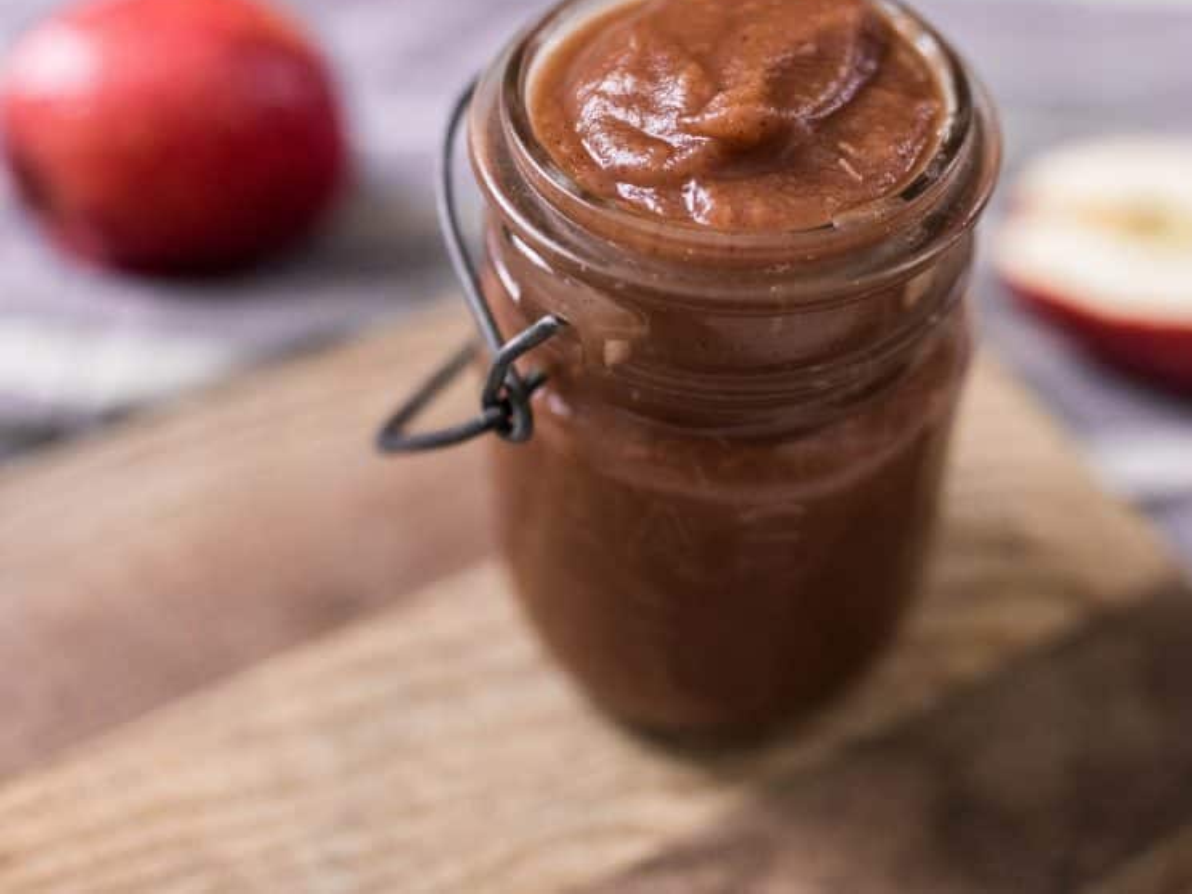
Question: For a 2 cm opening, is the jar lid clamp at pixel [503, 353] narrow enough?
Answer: nope

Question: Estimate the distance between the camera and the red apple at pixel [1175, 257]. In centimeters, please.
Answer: around 56.0 cm

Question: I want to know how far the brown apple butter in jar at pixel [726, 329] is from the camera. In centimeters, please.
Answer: around 38.4 cm

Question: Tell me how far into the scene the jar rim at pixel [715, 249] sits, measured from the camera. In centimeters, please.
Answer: around 37.4 cm

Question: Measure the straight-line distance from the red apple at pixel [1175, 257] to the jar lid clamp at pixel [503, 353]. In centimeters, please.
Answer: around 21.5 cm

